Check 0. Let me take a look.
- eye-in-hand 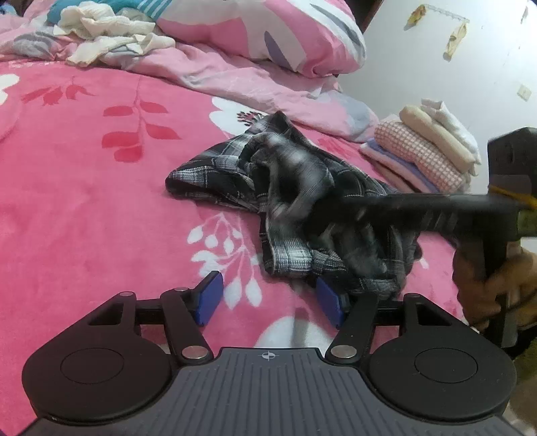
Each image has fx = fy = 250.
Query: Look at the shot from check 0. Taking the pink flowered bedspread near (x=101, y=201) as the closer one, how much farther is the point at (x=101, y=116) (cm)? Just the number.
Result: 9.2
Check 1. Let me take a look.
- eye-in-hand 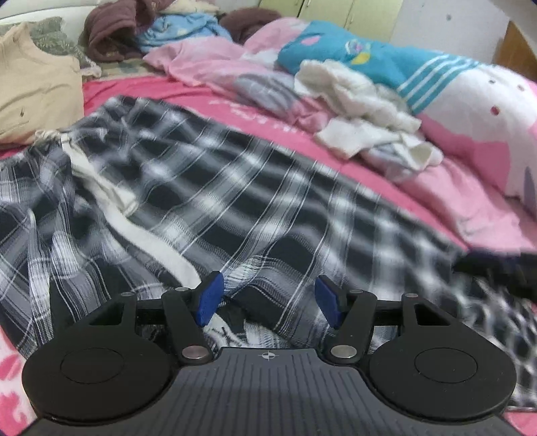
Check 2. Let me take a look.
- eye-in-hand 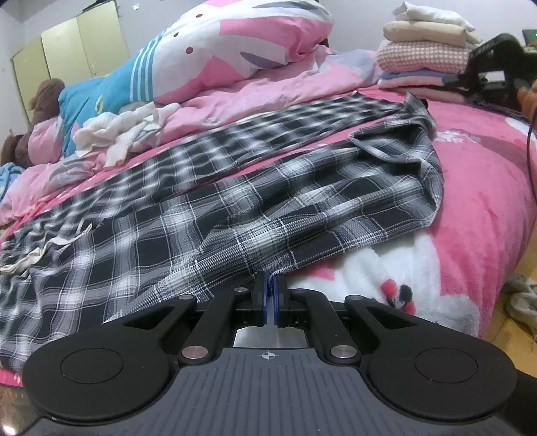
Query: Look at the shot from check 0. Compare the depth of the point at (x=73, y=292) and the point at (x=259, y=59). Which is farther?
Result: point at (x=259, y=59)
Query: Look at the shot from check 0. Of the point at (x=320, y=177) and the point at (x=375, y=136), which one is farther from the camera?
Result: point at (x=375, y=136)
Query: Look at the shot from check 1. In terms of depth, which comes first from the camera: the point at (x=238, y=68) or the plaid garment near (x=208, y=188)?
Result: plaid garment near (x=208, y=188)
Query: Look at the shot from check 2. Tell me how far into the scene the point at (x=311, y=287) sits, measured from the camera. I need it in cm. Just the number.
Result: 15.1
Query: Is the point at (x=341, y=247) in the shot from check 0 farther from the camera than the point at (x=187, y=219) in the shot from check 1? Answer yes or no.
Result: no
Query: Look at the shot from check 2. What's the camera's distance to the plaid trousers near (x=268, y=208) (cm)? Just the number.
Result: 22.8
